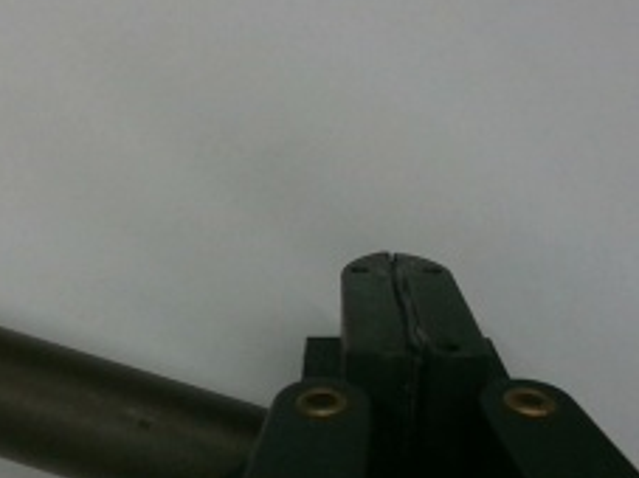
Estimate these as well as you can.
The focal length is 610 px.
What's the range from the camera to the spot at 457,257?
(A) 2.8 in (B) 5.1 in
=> B
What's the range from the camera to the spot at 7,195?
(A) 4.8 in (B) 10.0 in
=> A
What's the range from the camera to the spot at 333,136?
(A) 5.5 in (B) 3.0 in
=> A
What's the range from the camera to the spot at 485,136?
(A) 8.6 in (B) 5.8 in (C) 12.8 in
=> B
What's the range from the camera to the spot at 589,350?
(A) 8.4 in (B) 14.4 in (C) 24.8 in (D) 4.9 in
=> D
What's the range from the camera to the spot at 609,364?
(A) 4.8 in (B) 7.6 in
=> A
